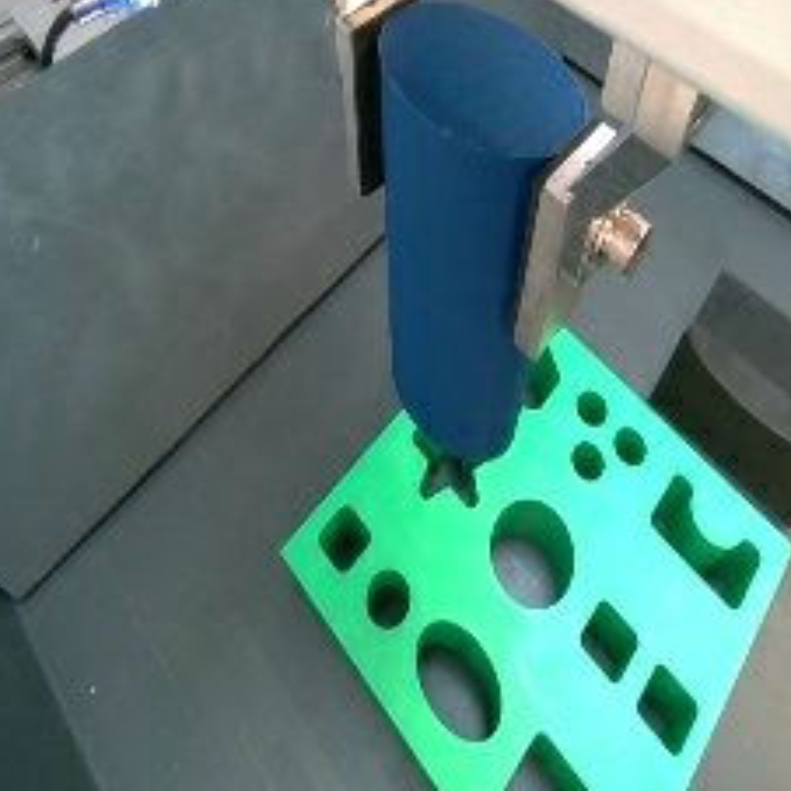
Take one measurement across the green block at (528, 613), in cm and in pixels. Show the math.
Real size ≈ 23.2 cm
Endpoints: (406, 740), (688, 449)
Size in pixels = √((688 - 406)² + (740 - 449)²) = 405 px
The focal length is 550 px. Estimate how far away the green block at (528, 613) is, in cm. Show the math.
Depth = focal length × real size / size in pixels = 550 × 23.2 / 405 = 31.5 cm
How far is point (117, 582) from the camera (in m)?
0.379
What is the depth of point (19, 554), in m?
0.362
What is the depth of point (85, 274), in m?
0.368
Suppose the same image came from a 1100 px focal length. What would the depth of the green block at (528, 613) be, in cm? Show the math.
Depth = focal length × real size / size in pixels = 1100 × 23.2 / 405 = 63.0 cm
